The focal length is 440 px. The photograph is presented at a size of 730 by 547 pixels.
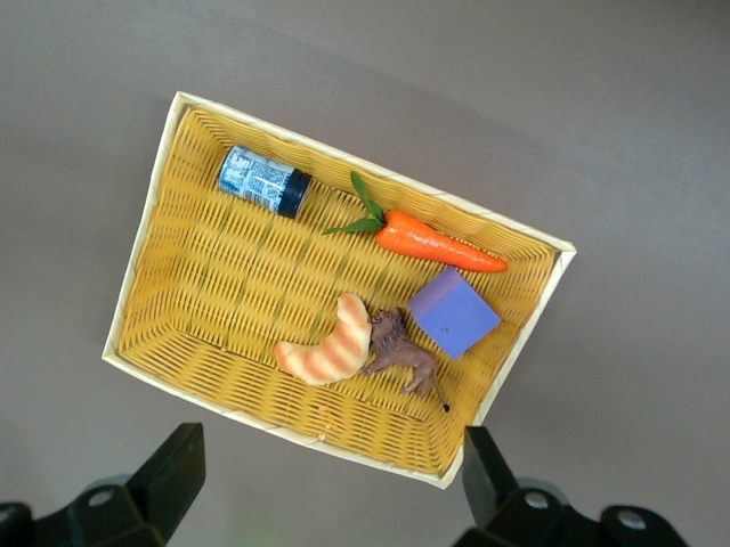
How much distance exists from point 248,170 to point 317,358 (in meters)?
0.20

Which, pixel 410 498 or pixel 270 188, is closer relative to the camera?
pixel 270 188

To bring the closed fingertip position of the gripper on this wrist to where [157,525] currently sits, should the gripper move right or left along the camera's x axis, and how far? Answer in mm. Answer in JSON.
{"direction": "left", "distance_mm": 44}

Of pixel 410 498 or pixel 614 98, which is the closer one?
pixel 614 98

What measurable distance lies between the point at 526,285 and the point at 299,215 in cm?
24.8

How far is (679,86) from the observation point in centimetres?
43.8

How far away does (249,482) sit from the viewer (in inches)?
21.68

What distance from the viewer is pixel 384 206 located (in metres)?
0.46

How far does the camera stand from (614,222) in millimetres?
470

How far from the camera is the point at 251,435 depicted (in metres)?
0.53

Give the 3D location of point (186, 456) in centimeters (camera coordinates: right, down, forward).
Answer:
(-5.5, 5.5, 13.4)

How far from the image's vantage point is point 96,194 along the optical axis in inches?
18.42

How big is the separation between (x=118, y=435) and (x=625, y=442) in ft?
2.03

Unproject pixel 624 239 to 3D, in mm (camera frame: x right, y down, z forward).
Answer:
(277, -39, 474)

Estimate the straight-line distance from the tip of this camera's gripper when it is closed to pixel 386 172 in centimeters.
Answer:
27.8

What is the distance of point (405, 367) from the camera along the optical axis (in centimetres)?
50.6

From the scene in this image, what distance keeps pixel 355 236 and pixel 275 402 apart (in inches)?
7.71

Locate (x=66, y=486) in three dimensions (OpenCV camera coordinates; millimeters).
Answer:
(-382, 267, 555)

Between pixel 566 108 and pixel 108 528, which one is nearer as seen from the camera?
pixel 108 528

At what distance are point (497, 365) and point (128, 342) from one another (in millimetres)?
373

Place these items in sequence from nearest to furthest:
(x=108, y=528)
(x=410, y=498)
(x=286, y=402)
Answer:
(x=108, y=528), (x=286, y=402), (x=410, y=498)

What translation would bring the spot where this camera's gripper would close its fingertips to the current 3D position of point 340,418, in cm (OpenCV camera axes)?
(-1.9, 9.7, 31.8)

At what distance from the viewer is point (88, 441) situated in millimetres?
539

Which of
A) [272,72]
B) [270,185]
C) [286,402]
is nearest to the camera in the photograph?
[270,185]

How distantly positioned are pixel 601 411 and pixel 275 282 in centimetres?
41.1

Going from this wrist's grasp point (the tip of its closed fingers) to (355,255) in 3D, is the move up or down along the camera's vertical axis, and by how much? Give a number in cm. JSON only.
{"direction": "up", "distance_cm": 8.1}

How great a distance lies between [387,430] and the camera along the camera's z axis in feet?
1.62
